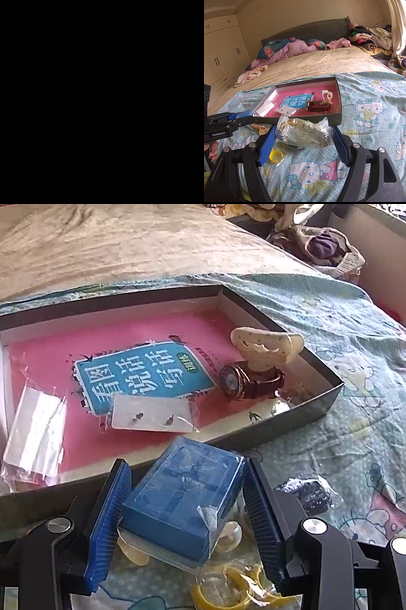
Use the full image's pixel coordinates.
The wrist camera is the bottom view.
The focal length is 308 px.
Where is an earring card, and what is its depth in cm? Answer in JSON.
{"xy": [152, 415], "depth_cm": 24.5}
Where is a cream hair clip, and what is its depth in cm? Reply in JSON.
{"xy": [264, 347], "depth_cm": 29.2}
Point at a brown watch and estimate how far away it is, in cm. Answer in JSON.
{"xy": [247, 381], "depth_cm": 26.2}
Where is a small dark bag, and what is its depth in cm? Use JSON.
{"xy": [308, 492], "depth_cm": 20.3}
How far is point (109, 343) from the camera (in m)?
0.328
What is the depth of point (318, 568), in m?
0.060
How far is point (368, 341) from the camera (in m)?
0.410
